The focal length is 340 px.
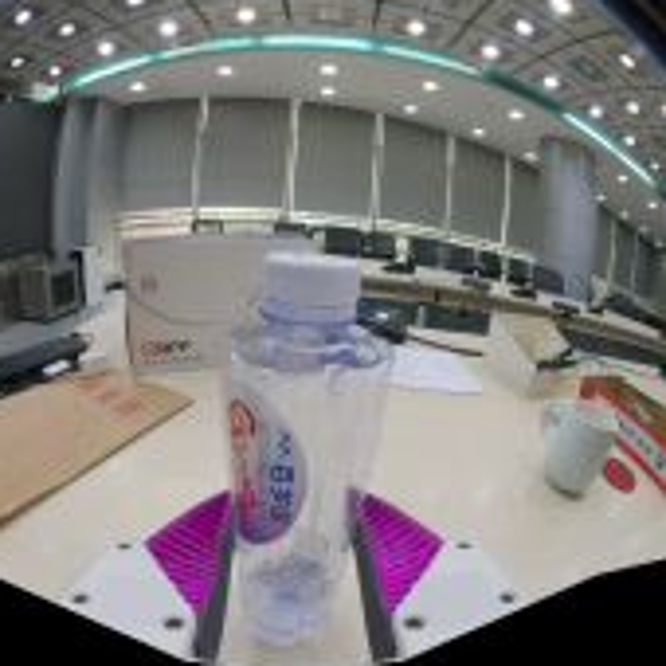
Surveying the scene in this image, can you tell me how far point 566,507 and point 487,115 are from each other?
201.04 inches

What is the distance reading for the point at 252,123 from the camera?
4370mm

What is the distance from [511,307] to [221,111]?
4.774 metres

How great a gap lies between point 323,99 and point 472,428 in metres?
5.318

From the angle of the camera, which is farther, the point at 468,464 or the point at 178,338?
the point at 178,338

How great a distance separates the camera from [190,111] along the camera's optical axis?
159.26 inches

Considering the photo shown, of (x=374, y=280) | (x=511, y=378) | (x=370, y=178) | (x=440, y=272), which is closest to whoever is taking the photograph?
(x=511, y=378)

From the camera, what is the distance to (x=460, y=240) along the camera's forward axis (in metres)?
5.697

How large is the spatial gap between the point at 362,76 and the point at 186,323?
166.82 inches

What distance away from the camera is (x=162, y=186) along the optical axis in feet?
14.229

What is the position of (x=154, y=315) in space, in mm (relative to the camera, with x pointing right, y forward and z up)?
(-274, 479, 32)

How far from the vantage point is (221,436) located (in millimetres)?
380

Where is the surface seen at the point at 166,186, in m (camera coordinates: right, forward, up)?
(-2.410, 4.355, 2.272)

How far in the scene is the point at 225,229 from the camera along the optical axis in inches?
187.68

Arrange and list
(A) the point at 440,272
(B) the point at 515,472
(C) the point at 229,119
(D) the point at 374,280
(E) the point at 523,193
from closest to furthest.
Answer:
(B) the point at 515,472 → (D) the point at 374,280 → (A) the point at 440,272 → (C) the point at 229,119 → (E) the point at 523,193

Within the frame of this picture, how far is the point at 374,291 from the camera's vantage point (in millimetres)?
1913

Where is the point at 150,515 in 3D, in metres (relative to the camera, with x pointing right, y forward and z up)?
(-0.161, 0.244, -0.163)

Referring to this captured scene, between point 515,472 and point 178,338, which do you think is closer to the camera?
point 515,472

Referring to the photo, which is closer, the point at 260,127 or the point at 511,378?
the point at 511,378

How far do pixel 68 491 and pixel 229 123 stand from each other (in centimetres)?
540.5

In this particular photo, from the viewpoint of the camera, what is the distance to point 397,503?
0.309m

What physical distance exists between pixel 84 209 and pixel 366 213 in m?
4.129

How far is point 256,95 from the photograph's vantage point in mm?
4134
